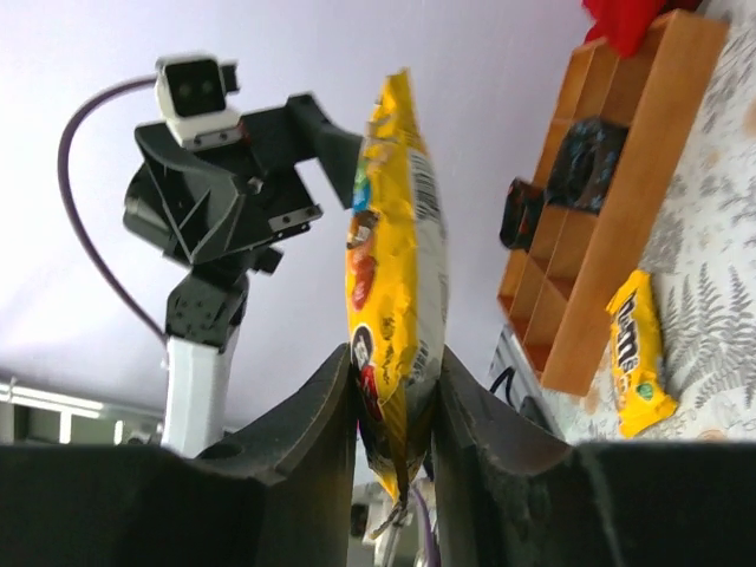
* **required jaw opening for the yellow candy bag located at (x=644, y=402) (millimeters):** 37
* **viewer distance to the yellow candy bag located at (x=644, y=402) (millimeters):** 378
